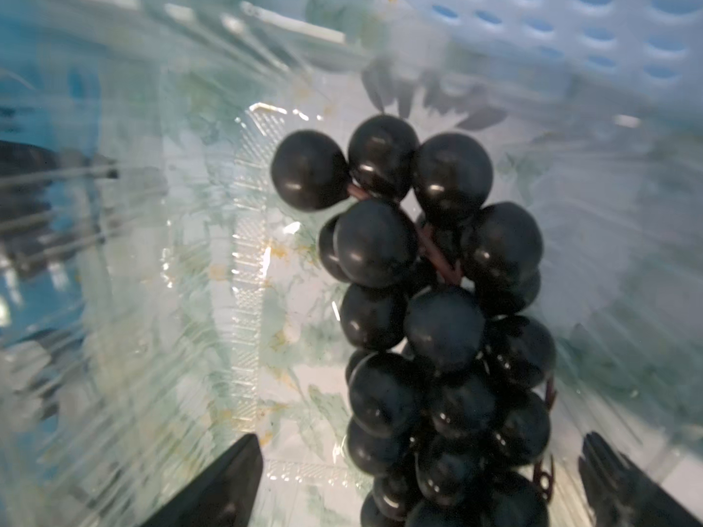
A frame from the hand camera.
What's the camera depth reading for the surface at 314,481? Use centimeters. Return JSON.
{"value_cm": 19.8}
Estimate the camera's range to the surface at 233,292. Use centimeters. Return JSON.
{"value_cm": 24.6}
How far from the camera would you say the surface at 620,110 is? Use centimeters. Return JSON.
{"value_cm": 9.4}
Depth reading at the surface at 420,115? Use centimeters. Return JSON.
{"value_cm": 14.3}
